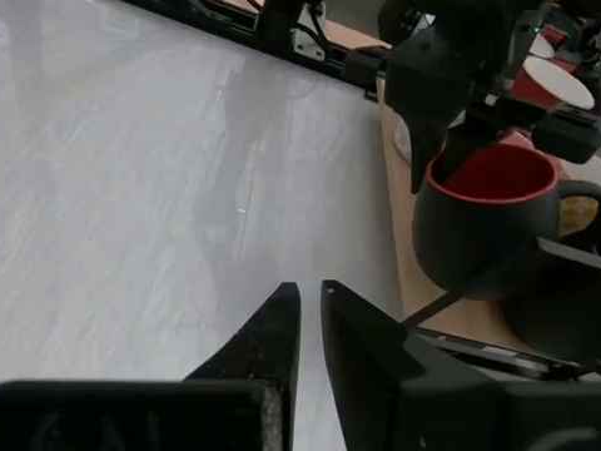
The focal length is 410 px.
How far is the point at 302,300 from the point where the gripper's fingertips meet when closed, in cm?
27.4

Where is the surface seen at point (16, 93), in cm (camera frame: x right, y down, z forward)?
(-28.6, -13.3, 38.2)

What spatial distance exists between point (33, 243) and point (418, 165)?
1.030 feet

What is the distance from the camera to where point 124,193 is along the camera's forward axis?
36.7 cm

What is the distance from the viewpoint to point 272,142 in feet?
1.60

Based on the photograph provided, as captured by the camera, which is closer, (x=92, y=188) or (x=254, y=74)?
(x=92, y=188)

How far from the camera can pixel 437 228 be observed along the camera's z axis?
0.31 meters

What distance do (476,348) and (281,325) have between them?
14.86 inches

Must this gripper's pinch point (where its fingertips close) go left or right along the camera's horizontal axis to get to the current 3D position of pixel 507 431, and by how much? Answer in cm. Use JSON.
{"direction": "right", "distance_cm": 1.7}

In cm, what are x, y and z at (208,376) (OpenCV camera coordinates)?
(-1.3, 2.2, 5.7)

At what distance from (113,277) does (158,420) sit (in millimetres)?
318

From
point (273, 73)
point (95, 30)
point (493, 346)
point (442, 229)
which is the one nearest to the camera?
point (442, 229)

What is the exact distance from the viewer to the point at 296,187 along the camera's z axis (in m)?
0.46

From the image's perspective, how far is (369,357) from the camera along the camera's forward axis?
0.224ft

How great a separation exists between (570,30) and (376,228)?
2828mm

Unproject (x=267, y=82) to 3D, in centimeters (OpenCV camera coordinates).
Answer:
(-4.7, -19.6, 55.2)

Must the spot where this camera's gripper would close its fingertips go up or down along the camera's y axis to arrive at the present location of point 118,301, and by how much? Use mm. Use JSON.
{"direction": "down", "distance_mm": 41}

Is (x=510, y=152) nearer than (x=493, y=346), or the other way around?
(x=510, y=152)

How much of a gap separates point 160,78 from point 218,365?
48.6cm

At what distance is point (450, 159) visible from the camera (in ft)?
1.02

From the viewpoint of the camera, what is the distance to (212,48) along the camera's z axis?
0.55 m

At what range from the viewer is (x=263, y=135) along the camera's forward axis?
0.49 metres

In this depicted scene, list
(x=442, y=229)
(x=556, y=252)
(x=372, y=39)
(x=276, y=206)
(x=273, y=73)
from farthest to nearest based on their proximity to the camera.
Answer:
(x=372, y=39) > (x=273, y=73) > (x=276, y=206) > (x=442, y=229) > (x=556, y=252)

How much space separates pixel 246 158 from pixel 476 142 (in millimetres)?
248

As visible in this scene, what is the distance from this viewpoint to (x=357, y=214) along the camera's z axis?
47.2 centimetres

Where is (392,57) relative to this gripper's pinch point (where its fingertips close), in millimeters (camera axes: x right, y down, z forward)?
(52, -118, 134)

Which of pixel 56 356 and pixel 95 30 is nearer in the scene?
pixel 56 356
